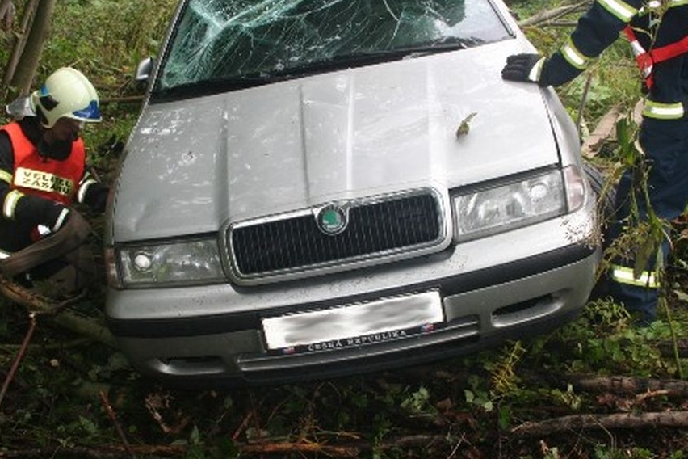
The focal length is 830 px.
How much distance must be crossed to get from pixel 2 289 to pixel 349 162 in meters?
1.77

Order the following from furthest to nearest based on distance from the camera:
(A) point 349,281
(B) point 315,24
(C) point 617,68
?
(C) point 617,68 > (B) point 315,24 > (A) point 349,281

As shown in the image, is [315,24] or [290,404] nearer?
[290,404]

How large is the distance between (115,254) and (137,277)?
0.12 meters

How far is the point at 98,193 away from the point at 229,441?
5.52 feet

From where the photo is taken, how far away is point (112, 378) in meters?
3.49

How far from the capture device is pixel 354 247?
2.72 m

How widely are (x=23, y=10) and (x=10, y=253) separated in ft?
14.7

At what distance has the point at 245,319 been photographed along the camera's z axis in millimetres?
2714

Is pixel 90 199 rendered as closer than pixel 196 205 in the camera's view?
No

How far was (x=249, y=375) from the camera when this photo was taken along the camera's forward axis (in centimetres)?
281

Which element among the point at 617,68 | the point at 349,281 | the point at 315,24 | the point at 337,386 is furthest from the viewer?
the point at 617,68

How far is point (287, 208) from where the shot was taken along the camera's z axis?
2741mm

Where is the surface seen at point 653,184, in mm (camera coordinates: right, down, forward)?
(1251, -181, 3298)

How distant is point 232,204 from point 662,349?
1.65 metres

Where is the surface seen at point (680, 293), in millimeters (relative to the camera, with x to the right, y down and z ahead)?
(1513, 289, 3676)

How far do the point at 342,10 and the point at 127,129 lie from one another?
9.12 ft

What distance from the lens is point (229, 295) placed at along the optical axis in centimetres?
276

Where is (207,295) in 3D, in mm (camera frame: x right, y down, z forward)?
(-454, 220, 2782)

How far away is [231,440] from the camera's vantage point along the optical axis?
2943 millimetres

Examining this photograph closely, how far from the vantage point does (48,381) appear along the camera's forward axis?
3476mm

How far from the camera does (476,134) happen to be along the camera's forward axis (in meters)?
2.90

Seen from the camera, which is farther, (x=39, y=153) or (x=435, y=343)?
(x=39, y=153)
